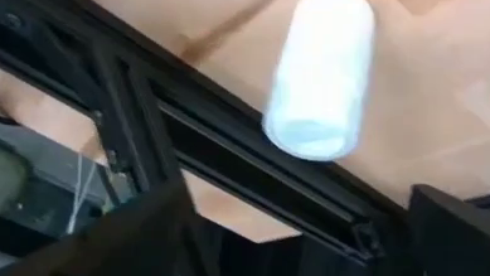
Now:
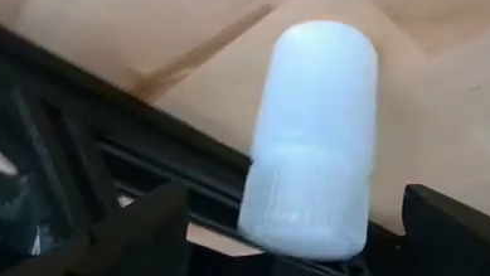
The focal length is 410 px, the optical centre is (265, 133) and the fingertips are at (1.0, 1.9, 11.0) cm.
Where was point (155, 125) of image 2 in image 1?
[199, 85]
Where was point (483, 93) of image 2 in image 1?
[461, 51]
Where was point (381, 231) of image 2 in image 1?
[384, 199]
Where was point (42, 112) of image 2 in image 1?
[116, 67]
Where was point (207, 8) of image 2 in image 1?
out of view
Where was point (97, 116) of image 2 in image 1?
[158, 74]
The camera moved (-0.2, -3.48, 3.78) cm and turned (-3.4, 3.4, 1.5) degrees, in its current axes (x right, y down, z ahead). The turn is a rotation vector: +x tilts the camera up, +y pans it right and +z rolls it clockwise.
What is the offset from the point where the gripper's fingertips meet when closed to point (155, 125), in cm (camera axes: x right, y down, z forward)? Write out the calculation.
Match in image 1: (199, 85)
Lens distortion: small
Without the rotation = (199, 85) rotated by (3.4, -3.4, -1.5) degrees = (171, 62)
Shift in y = 62 - 125 = -63 px
Pixels from centre = 62 - 133 = -71 px
Depth = (focal length · move down - pixels from centre · move ahead) / shift = (410 · (-3.48) - (-71) · 3.78) / (-63) = (-1426.8 - (-268.38)) / (-63) = -1158.42 / (-63) = 18.4 cm
Right of the camera = (x - centre x) · depth / focal length = (155 - 265) · 18.4 / 410 = -4.9 cm
Down from the camera = (y - centre y) · depth / focal length = (125 - 133) · 18.4 / 410 = -0.4 cm
From the fingertips = (right, down, depth) - fingertips = (-4.9, -0.4, 18.4) - (1.0, 1.9, 11.0) = (-5.9, -2.3, 7.4) cm
Between the fingers? no
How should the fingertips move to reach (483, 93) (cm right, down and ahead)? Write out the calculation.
Match in image 1: (461, 51)
Lens distortion: small
Without the rotation = (461, 51) rotated by (3.4, -3.4, -1.5) degrees = (432, 23)
Shift in y = 23 - 93 = -70 px
Pixels from centre = 23 - 133 = -110 px
Depth = (focal length · move down - pixels from centre · move ahead) / shift = (410 · (-3.48) - (-110) · 3.78) / (-70) = (-1426.8 - (-415.8)) / (-70) = -1011 / (-70) = 14.4 cm
Right of the camera = (x - centre x) · depth / focal length = (483 - 265) · 14.4 / 410 = 7.7 cm
Down from the camera = (y - centre y) · depth / focal length = (93 - 133) · 14.4 / 410 = -1.4 cm
From the fingertips = (right, down, depth) - fingertips = (7.7, -1.4, 14.4) - (1.0, 1.9, 11.0) = (6.7, -3.3, 3.4) cm
Between the fingers? no
